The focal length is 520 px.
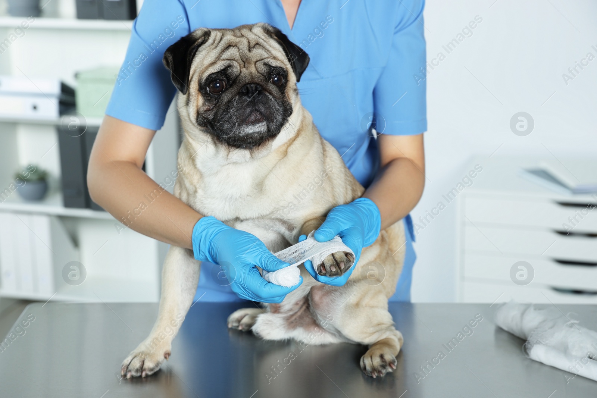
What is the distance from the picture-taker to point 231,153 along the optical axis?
4.89 ft

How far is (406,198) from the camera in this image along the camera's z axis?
1671 millimetres

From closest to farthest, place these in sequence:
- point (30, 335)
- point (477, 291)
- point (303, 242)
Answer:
point (303, 242), point (30, 335), point (477, 291)

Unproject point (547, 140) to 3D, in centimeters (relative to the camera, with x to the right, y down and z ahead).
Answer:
(161, -38, 338)

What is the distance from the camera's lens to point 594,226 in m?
2.79

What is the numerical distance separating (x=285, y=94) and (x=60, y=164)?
7.54 feet

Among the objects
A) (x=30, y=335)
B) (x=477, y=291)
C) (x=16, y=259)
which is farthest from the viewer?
(x=16, y=259)

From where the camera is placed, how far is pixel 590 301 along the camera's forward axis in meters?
2.91

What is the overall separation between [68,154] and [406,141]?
2294mm

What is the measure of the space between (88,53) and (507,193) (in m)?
2.86

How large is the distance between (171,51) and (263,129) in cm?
32

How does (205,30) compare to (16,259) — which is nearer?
(205,30)

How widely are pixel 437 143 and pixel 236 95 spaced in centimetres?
236

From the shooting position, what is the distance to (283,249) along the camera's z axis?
4.84ft

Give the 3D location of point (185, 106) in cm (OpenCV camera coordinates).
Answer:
(-33, -27, 151)

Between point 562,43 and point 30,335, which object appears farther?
point 562,43

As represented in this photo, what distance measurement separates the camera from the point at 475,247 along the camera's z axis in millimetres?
2984

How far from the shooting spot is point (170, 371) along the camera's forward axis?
4.53 feet

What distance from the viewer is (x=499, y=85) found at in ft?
11.0

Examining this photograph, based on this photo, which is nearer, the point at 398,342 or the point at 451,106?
the point at 398,342

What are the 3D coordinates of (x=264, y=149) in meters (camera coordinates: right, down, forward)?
(-0.10, -0.14, 1.48)

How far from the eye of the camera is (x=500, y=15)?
3.23m

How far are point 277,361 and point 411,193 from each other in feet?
2.22
